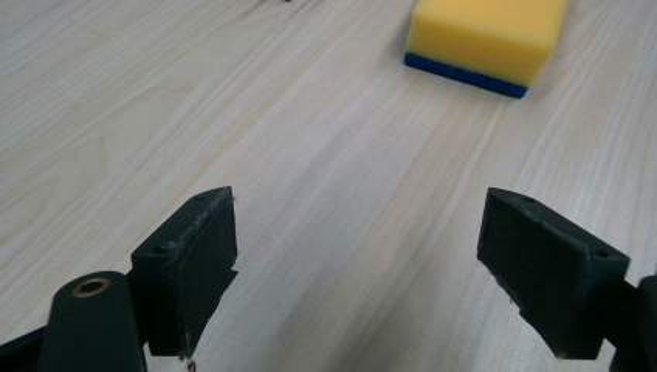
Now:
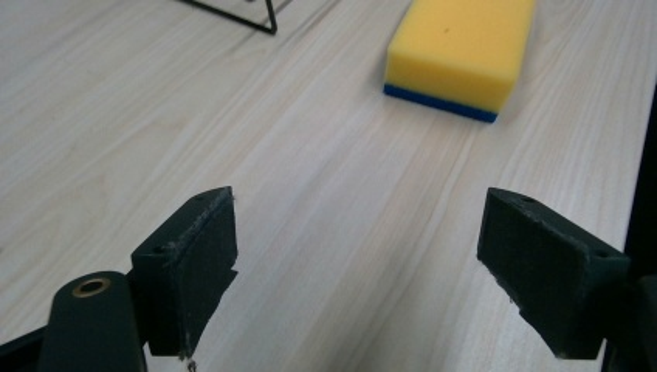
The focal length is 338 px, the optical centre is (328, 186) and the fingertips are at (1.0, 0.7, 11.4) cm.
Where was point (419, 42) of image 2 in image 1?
[447, 5]
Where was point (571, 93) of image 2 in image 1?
[608, 70]
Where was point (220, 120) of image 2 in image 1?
[229, 84]
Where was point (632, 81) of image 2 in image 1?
out of view
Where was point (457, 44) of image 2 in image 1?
[489, 7]
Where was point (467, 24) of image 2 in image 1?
out of view
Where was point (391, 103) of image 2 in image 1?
[411, 73]
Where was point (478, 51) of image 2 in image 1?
[511, 17]
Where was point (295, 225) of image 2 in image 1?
[304, 196]
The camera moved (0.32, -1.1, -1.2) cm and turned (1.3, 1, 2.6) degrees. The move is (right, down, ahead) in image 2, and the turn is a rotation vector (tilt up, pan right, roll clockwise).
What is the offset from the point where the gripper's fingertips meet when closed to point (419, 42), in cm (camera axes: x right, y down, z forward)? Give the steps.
Match in image 1: (447, 5)
Lens distortion: small
With the camera's turn undone = (447, 5) rotated by (-1.3, -1, -2.6) degrees = (431, 11)
Parallax in y = 11 − 42 = -31 px
Pixels from centre = 11 − 186 = -175 px
Depth = (focal length × move down − pixels from centre × move ahead) ÷ parallax = (338 × (-1.1) − (-175) × (-1.2)) ÷ (-31) = (-371.8 − 210) ÷ (-31) = -581.8 ÷ (-31) = 18.8 cm
Right of the camera = (x − centre x) × depth ÷ focal length = (419 − 328) × 18.8 ÷ 338 = 5.1 cm
Down from the camera = (y − centre y) × depth ÷ focal length = (42 − 186) × 18.8 ÷ 338 = -8.0 cm
Offset = (right, down, depth) − fingertips = (5.1, -8.0, 18.8) − (1.0, 0.7, 11.4) = (4.1, -8.7, 7.4) cm
If I closed now, would that point be between the fingertips? no
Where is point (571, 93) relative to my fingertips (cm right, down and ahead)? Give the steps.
Match in image 1: (608, 70)
Lens distortion: small
With the camera's turn undone = (608, 70) rotated by (-1.3, -1, -2.6) degrees = (591, 68)
Parallax in y = 68 − 93 = -25 px
Pixels from centre = 68 − 186 = -118 px
Depth = (focal length × move down − pixels from centre × move ahead) ÷ parallax = (338 × (-1.1) − (-118) × (-1.2)) ÷ (-25) = (-371.8 − 141.6) ÷ (-25) = -513.4 ÷ (-25) = 20.5 cm
Right of the camera ≈ 14.9 cm
Down from the camera ≈ -5.7 cm
Offset = (right, down, depth) − fingertips = (14.9, -5.7, 20.5) − (1.0, 0.7, 11.4) = (13.9, -6.4, 9.1) cm
If I closed now, would that point be between the fingertips? no
